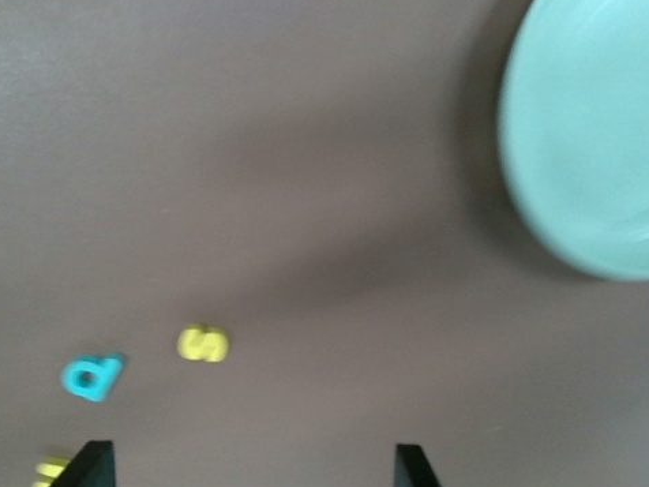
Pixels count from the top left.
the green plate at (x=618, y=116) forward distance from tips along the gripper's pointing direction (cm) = 13
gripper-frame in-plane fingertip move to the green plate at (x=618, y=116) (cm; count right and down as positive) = +19, -13
